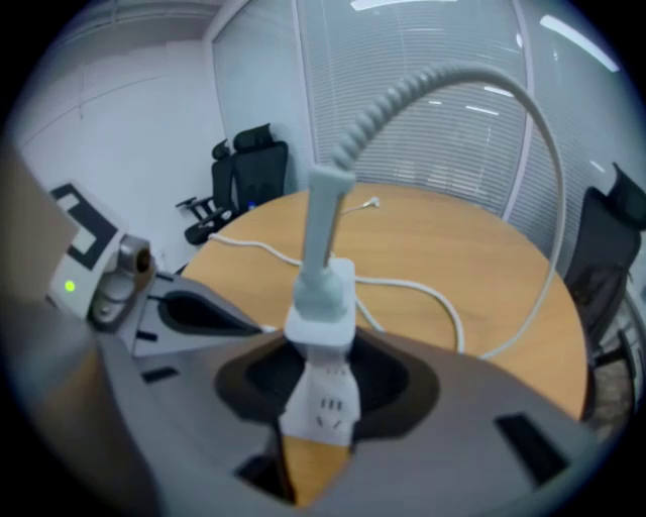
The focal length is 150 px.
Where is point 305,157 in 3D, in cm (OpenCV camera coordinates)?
(-14.1, -64.3, 89.2)

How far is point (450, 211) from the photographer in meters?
0.424

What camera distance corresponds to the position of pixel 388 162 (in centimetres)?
65.4

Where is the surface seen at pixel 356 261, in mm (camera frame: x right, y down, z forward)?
(51, 10, 257)

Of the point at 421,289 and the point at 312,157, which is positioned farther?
the point at 312,157

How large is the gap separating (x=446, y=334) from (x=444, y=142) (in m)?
0.746

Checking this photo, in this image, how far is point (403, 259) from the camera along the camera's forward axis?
0.829 feet

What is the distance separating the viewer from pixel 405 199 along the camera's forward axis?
1.684 ft

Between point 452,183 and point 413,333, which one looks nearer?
point 413,333

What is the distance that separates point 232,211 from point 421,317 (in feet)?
5.298

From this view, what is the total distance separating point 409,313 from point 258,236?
0.345 metres

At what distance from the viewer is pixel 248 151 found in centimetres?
93.3

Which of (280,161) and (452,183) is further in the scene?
(280,161)

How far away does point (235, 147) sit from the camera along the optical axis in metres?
0.913

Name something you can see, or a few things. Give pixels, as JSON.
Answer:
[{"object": "charger", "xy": [322, 307]}, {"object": "power strip", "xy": [322, 410]}]

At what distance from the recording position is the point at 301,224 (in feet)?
1.255

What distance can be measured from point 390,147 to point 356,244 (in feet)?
2.073

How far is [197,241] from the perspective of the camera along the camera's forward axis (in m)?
1.122
